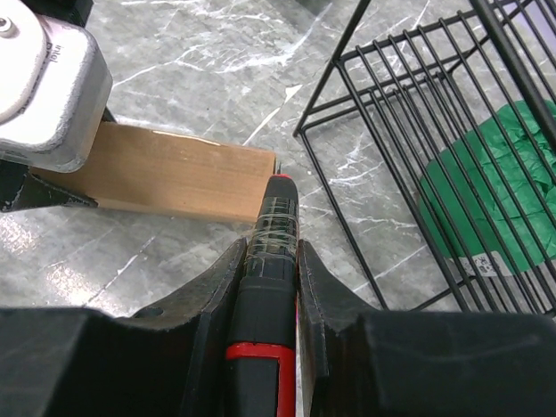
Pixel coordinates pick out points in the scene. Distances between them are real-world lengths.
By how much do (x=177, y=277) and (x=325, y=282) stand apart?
252 millimetres

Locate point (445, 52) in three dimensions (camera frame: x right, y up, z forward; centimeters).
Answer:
(20.2, 18.8, 41.3)

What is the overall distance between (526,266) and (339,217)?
6.26 inches

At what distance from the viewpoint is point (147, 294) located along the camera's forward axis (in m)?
0.316

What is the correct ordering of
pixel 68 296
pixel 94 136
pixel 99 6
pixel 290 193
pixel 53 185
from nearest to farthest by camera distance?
1. pixel 94 136
2. pixel 290 193
3. pixel 53 185
4. pixel 68 296
5. pixel 99 6

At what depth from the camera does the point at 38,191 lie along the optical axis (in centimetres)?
18.2

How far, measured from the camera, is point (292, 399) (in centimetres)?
9.0

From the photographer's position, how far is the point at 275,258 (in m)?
0.122

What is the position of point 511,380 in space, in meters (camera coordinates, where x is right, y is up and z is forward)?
(0.020, -0.015, 0.029)

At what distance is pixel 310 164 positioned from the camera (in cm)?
36.2

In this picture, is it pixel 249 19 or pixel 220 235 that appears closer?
pixel 220 235

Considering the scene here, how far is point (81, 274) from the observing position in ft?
1.021

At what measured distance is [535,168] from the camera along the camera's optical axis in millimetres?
243

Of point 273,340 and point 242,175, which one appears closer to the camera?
point 273,340

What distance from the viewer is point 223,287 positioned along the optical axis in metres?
0.094

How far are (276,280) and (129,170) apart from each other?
0.168 m

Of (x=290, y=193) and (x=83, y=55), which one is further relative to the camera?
(x=290, y=193)

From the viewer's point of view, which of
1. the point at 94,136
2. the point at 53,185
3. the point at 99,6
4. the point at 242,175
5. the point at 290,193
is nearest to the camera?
the point at 94,136

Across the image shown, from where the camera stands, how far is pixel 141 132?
9.42 inches

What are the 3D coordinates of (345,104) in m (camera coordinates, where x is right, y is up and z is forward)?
(0.073, 0.113, 0.380)

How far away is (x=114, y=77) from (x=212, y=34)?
11.1 centimetres

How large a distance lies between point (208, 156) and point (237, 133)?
0.117 metres

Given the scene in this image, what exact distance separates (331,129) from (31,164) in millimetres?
300
